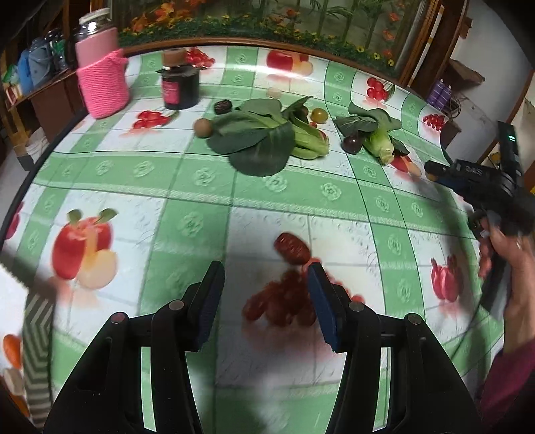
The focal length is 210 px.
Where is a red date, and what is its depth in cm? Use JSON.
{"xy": [292, 247], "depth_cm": 14.6}
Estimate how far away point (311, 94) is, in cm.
33.1
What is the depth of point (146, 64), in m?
0.29
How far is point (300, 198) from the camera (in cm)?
19.2
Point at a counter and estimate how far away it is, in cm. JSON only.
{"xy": [187, 187], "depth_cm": 17.8}
